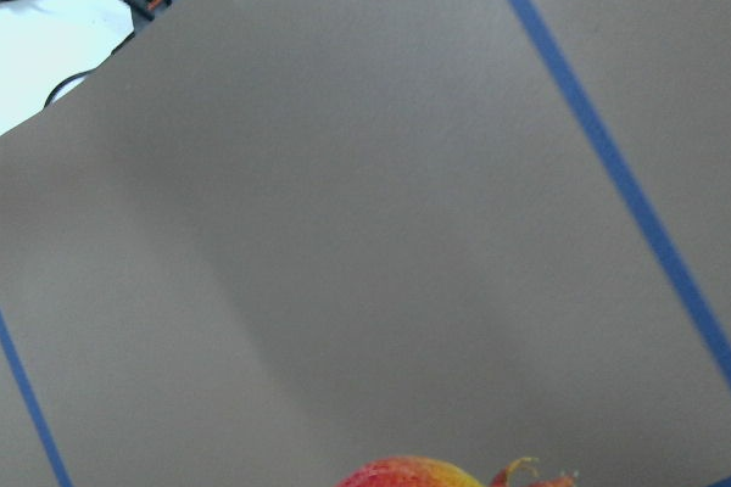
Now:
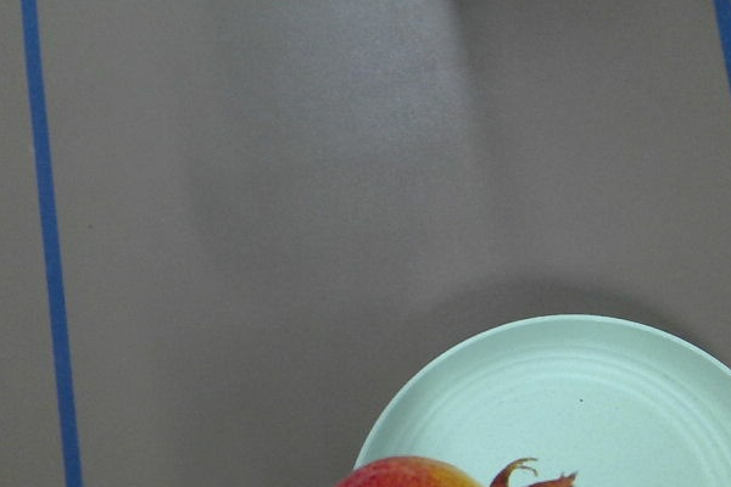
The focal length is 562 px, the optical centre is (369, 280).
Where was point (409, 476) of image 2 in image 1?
moved
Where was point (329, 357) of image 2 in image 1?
out of view
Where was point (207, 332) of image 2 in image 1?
out of view
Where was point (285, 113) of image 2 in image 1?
out of view
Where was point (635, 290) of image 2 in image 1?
out of view
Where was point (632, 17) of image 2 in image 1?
out of view
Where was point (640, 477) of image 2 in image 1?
out of view
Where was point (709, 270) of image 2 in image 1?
out of view
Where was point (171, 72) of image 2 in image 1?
out of view
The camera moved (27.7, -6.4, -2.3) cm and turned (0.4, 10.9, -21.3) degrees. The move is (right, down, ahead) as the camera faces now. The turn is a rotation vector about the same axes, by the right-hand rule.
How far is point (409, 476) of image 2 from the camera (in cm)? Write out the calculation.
Match in image 1: it moved, so can't triangulate
Estimated depth: about 18.4 cm
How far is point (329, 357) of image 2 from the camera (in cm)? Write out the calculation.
Match in image 1: out of view, so can't triangulate
Estimated depth: about 31.8 cm
